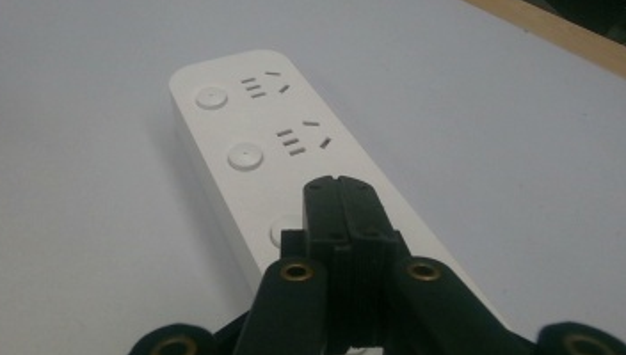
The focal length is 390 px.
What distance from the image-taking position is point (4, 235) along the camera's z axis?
0.17 meters

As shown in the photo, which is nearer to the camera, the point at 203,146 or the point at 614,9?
the point at 203,146

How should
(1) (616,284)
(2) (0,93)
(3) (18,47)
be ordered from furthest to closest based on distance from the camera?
(3) (18,47) → (2) (0,93) → (1) (616,284)

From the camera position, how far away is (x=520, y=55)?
29.7 cm

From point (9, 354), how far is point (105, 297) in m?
0.04

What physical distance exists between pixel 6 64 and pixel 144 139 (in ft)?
0.39

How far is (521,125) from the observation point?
9.80 inches

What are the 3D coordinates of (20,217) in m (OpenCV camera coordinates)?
(-0.136, 0.019, 0.171)

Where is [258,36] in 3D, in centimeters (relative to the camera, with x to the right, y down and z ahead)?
(-4.0, -10.4, 28.5)

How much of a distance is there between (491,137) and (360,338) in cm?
19.8

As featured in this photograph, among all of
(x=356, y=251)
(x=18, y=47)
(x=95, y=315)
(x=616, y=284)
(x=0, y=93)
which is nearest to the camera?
(x=356, y=251)

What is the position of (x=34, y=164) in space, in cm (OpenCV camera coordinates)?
(-14.3, -0.7, 19.1)

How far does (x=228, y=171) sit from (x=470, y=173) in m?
0.14

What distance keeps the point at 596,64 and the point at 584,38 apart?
0.06 meters

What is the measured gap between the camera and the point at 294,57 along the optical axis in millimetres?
272

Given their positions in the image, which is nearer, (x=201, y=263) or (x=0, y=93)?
(x=201, y=263)

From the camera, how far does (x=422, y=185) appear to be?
8.28 inches

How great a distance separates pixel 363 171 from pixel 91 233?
0.13 meters

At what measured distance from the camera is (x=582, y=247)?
7.67 inches

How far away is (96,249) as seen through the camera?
166 millimetres

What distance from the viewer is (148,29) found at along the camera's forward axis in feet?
0.91

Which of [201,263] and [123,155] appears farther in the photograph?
[123,155]

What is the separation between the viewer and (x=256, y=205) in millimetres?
152
